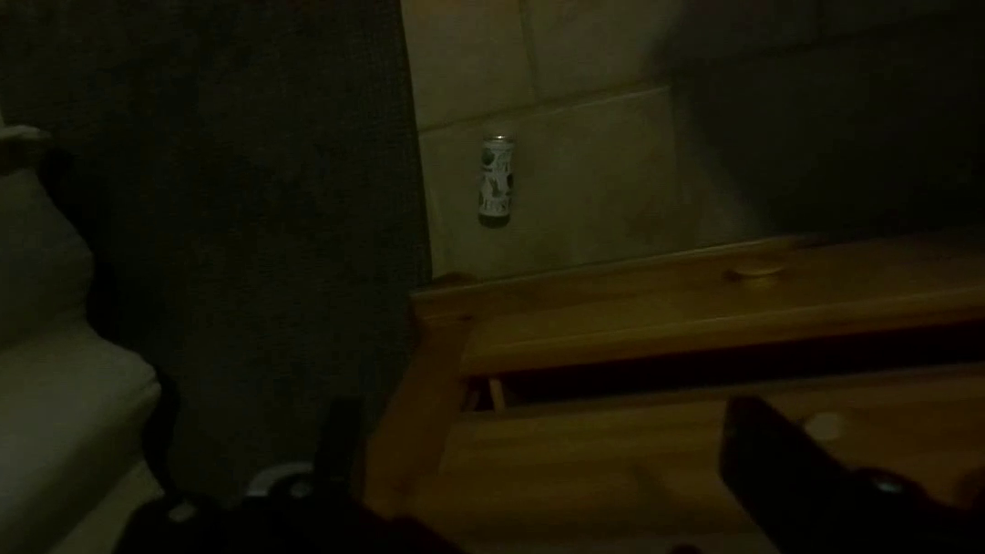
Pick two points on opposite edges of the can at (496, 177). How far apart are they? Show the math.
Actual size ≈ 10.9 cm
Endpoints: (493, 226), (499, 134)
Size in the image = sqrt((499 - 493)^2 + (226 - 134)^2) = 92 px
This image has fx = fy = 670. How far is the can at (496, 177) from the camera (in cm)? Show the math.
Distance from the camera = focal length * actual size / size in the image = 670 * 10.9 / 92 = 79.4 cm
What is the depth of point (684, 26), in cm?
68.8
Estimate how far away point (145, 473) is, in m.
0.990
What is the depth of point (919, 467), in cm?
37.2
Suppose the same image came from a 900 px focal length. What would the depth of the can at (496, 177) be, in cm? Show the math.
Distance from the camera = focal length * actual size / size in the image = 900 * 10.9 / 92 = 106.6 cm
